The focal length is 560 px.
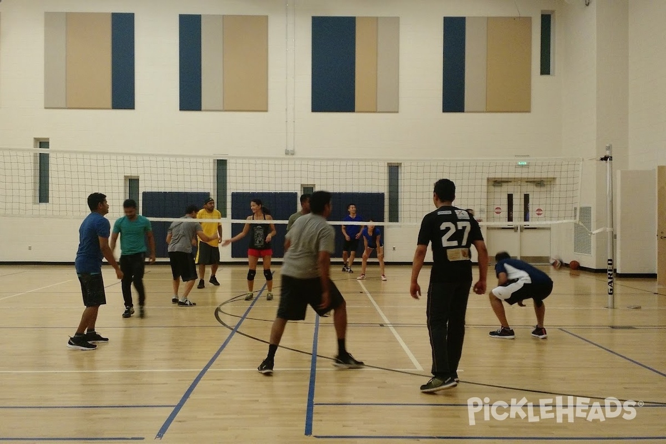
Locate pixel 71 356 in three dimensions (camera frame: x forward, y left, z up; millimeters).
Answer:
(6055, 2805, -1442)

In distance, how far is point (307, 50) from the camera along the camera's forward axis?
1709 centimetres

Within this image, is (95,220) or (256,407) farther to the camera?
(95,220)

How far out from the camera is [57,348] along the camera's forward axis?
21.2 feet

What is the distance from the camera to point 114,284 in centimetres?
1280

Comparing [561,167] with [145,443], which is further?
[561,167]

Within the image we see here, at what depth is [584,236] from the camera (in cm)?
1564

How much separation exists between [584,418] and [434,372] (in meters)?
1.17

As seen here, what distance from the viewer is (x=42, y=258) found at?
17094mm

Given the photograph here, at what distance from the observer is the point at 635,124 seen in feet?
47.0

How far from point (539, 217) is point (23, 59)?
16015 millimetres

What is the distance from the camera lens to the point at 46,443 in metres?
3.65

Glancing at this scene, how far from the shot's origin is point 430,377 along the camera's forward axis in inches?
207

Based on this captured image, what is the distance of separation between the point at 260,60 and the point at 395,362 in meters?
13.1

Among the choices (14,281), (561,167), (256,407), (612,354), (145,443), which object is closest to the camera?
(145,443)

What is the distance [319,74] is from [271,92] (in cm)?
157

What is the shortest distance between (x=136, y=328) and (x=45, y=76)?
12.3 meters

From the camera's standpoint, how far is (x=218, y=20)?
1697 cm

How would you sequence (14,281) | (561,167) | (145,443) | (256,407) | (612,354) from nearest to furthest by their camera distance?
(145,443) < (256,407) < (612,354) < (14,281) < (561,167)

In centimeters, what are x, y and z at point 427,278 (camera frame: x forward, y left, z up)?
(1401, -235, -141)

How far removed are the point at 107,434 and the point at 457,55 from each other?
15.7 meters

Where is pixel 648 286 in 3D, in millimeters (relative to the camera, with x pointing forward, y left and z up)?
(12586, -7029, -1428)

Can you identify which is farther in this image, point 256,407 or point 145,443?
point 256,407
